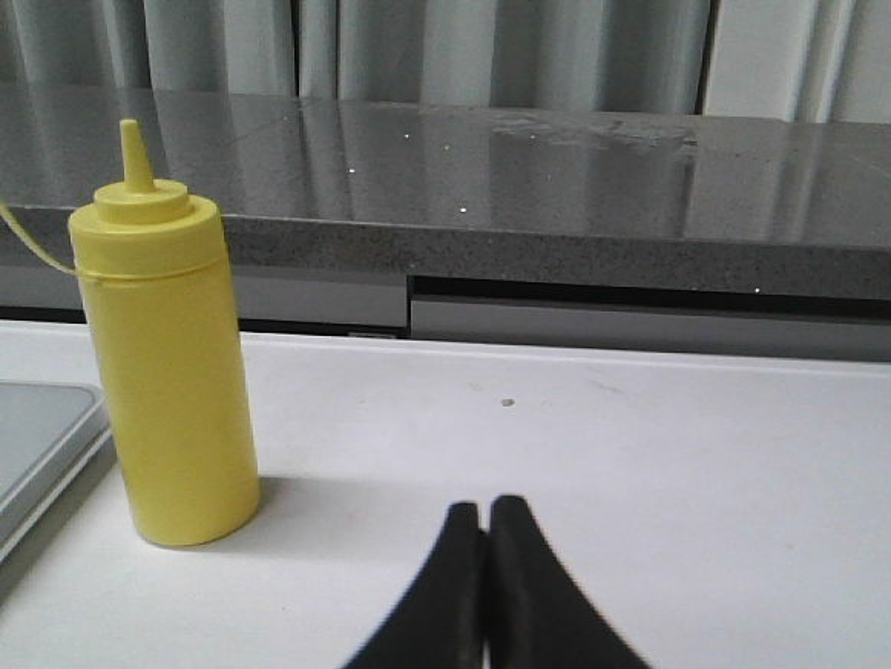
- Relative to the yellow seasoning bottle seen at (151, 252), does the gripper go toward or away from it when sliding slightly right in the camera's view?
[A] away from
[B] toward
- [A]
- In photo terms, if a rope tied to the scale seen at (52, 422) is pulled rightwards, does the scale seen at (52, 422) move away from the centre or toward the centre?
[A] toward the centre
[B] away from the centre
- [A]
- To drop the scale seen at (52, 422) out of the shot soonest, which way should the camera pan, left or right?
[A] left
[B] right
- [B]
